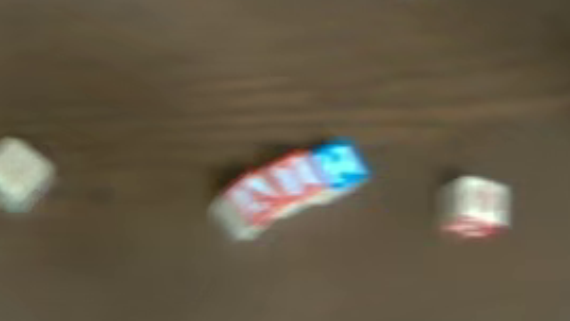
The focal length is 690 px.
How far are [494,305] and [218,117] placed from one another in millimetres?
227

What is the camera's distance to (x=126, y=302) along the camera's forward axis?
41.4cm

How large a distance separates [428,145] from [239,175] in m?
0.152

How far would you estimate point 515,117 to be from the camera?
57.4 cm

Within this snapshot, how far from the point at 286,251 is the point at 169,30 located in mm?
182

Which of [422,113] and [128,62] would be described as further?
[422,113]

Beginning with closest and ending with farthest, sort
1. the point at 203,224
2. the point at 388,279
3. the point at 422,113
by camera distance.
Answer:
the point at 203,224 → the point at 388,279 → the point at 422,113

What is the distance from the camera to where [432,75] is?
56.5 centimetres

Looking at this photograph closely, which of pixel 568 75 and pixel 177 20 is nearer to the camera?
pixel 177 20

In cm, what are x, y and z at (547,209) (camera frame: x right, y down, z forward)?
(19.2, 3.5, 54.7)

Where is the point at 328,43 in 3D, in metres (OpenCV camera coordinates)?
(0.032, -0.092, 0.544)

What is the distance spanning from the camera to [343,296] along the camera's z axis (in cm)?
46.4

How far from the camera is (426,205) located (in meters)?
0.513

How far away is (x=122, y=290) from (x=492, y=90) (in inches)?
13.31

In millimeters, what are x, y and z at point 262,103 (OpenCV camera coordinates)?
(-18, -42, 503)

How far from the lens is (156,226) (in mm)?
439

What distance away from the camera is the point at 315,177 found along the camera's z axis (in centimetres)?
45.6

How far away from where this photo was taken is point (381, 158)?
0.517 m

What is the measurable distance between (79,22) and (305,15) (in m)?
0.177

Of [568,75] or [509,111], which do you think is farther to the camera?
[568,75]

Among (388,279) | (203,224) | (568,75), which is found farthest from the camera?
(568,75)

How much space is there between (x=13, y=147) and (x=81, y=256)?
0.078 m

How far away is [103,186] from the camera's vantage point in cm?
43.8
